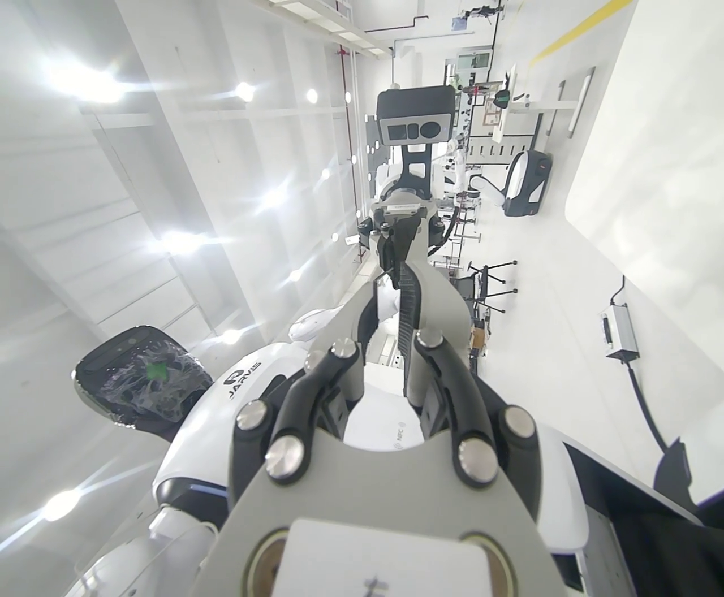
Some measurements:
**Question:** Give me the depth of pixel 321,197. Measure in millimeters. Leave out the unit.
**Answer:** 6499

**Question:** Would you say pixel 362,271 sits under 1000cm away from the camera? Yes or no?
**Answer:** Yes.

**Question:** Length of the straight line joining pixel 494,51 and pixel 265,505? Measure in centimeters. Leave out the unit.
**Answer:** 854.2

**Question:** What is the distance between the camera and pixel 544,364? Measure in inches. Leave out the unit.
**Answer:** 89.4

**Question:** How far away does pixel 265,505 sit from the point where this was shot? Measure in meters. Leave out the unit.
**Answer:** 0.061

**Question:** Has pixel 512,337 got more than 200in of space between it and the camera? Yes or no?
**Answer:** No.

